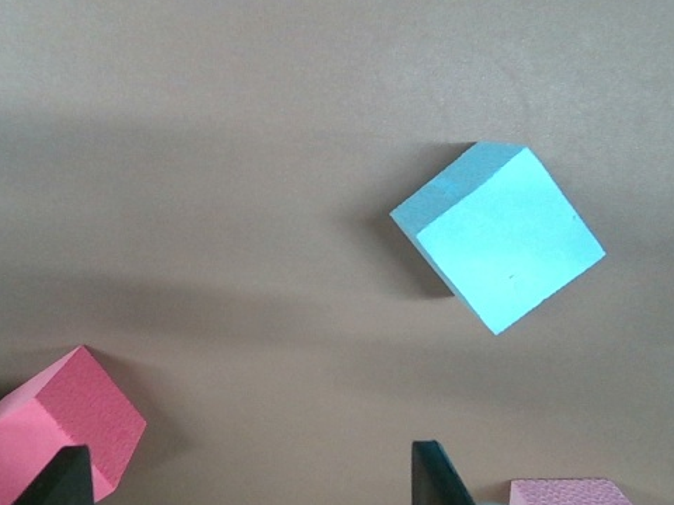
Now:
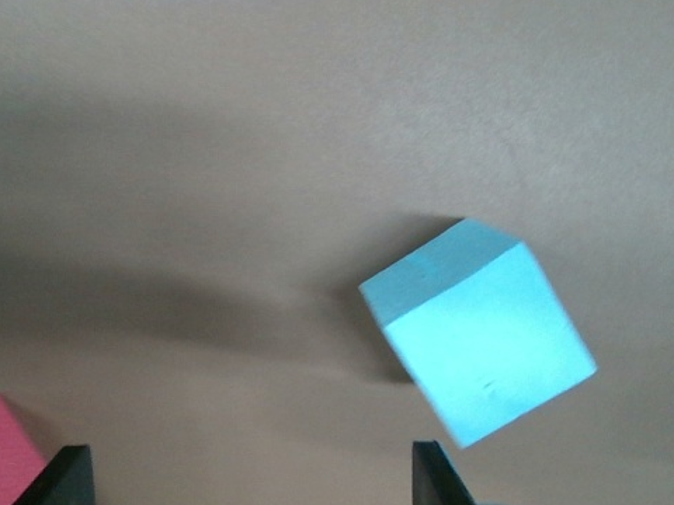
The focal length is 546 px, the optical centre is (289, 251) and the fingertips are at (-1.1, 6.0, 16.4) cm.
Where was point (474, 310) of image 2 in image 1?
[492, 212]
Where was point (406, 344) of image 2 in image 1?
[434, 247]
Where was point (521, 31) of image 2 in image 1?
out of view
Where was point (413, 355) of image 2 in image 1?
[441, 256]
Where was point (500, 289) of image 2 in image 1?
[513, 192]
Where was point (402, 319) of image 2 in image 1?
[428, 227]
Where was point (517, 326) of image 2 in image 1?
[531, 222]
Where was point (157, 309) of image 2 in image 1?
[212, 256]
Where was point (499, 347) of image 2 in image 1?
[517, 242]
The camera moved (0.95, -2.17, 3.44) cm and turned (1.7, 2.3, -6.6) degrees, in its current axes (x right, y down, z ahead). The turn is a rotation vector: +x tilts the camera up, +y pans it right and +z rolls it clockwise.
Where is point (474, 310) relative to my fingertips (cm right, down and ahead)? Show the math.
In image 1: (492, 212)
Lens distortion: small
Corrected for the turn = (492, 212) rotated by (-1.7, -2.3, 6.6) degrees = (469, 251)
Shift in y = 251 - 310 = -59 px
Pixels from centre = 251 - 251 = 0 px
Depth = (focal length * move down - pixels from centre * move ahead) / shift = (546 * (-2.17) - 0 * 3.44) / (-59) = (-1184.82 - 0) / (-59) = -1184.82 / (-59) = 20.1 cm
Right of the camera = (x - centre x) * depth / focal length = (474 - 289) * 20.1 / 546 = 6.8 cm
Down from the camera = (y - centre y) * depth / focal length = (310 - 251) * 20.1 / 546 = 2.2 cm
Offset = (right, down, depth) - fingertips = (6.8, 2.2, 20.1) - (-1.1, 6.0, 16.4) = (7.9, -3.8, 3.7) cm
Is that point where the fingertips would close? no
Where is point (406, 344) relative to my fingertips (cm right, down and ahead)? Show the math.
In image 1: (434, 247)
Lens distortion: small
Corrected for the turn = (434, 247) rotated by (-1.7, -2.3, 6.6) degrees = (409, 278)
Shift in y = 278 - 344 = -66 px
Pixels from centre = 278 - 251 = 27 px
Depth = (focal length * move down - pixels from centre * move ahead) / shift = (546 * (-2.17) - 27 * 3.44) / (-66) = (-1184.82 - 92.88) / (-66) = -1277.7 / (-66) = 19.4 cm
Right of the camera = (x - centre x) * depth / focal length = (406 - 289) * 19.4 / 546 = 4.2 cm
Down from the camera = (y - centre y) * depth / focal length = (344 - 251) * 19.4 / 546 = 3.3 cm
Offset = (right, down, depth) - fingertips = (4.2, 3.3, 19.4) - (-1.1, 6.0, 16.4) = (5.3, -2.7, 3.0) cm
Is that point where the fingertips would close? no
